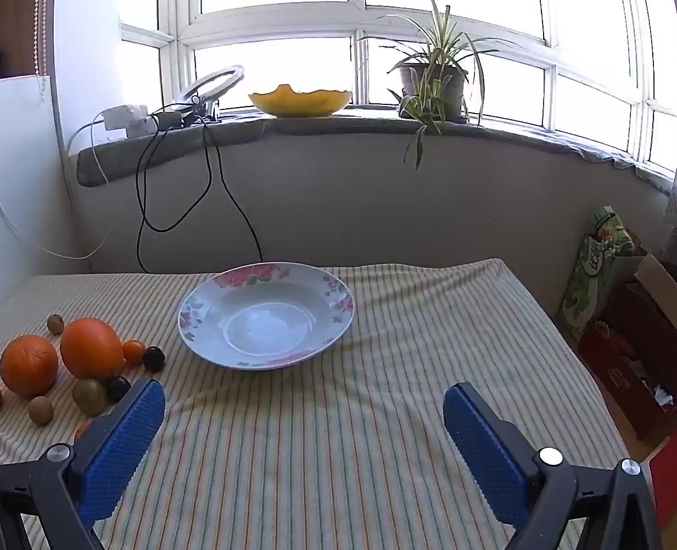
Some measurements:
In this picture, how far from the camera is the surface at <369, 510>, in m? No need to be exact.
0.18 meters.
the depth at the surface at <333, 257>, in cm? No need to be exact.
66 centimeters.
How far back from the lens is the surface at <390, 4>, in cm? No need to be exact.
101 centimeters.
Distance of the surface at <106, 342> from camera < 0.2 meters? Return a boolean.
False
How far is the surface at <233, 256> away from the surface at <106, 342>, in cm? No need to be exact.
41 centimeters.
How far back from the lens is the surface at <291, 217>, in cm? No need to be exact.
62 centimeters.
